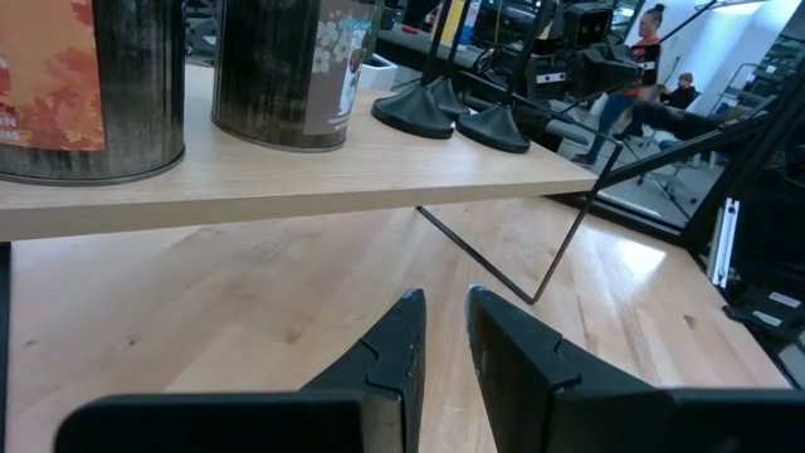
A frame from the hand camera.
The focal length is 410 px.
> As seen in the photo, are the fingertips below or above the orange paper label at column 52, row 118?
below
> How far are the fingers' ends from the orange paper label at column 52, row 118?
around 131 mm
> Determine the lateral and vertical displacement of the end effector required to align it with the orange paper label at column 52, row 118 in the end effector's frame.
left: 119 mm, up: 45 mm
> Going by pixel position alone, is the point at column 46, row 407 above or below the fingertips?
below
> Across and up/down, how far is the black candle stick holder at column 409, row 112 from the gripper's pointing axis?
left: 8 mm, up: 34 mm
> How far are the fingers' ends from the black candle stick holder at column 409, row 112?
around 224 mm
